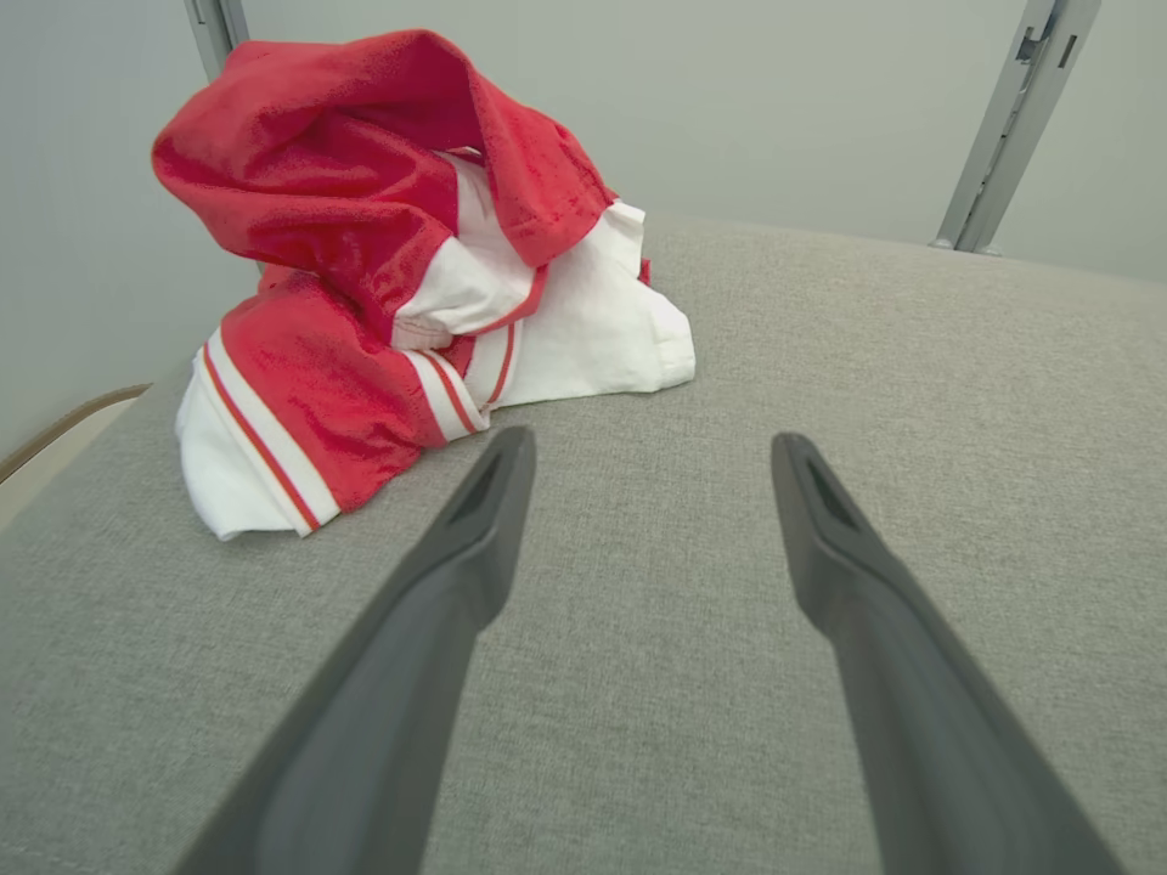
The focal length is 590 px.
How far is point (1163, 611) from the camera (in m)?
0.222
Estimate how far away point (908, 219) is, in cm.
81.6
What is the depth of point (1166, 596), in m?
0.227
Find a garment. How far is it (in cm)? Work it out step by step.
Location: (454, 301)
Edge pixels: (291, 44), (450, 438)
Span in pixels = √((450 - 291)² + (438 - 44)²) = 425 px
Physical span ≈ 16.3 cm
Depth = focal length · physical span / span in pixels = 590 · 16.3 / 425 = 22.6 cm
